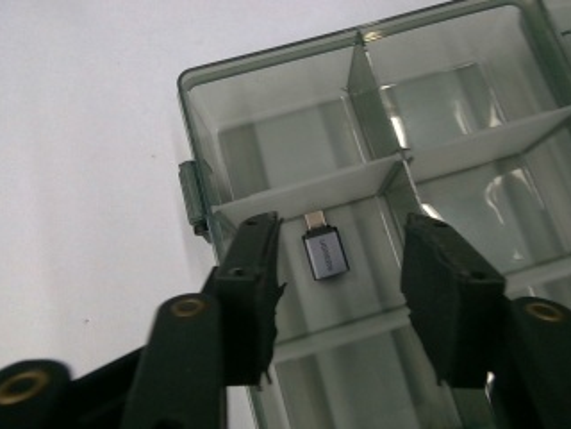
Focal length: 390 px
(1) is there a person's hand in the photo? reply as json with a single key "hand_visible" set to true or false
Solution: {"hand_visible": false}
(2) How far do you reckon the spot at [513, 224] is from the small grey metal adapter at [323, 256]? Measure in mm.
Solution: Between the spot at [513, 224] and the small grey metal adapter at [323, 256], the distance is 79 millimetres.
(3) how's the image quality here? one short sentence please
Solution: it's a bit soft and grainy, but the scene is still easy to make out.
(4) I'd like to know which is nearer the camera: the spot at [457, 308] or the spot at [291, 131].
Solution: In the depth comparison of the spot at [457, 308] and the spot at [291, 131], the closer one is the spot at [457, 308].
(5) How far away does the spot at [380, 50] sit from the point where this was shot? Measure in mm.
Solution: The distance between the camera and the spot at [380, 50] comes out to 143 millimetres.
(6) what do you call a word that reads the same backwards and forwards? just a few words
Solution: a palindrome
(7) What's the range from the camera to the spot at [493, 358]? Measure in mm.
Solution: The estimated depth of the spot at [493, 358] from the camera is 68 millimetres.
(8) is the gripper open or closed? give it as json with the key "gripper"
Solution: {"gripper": "open"}
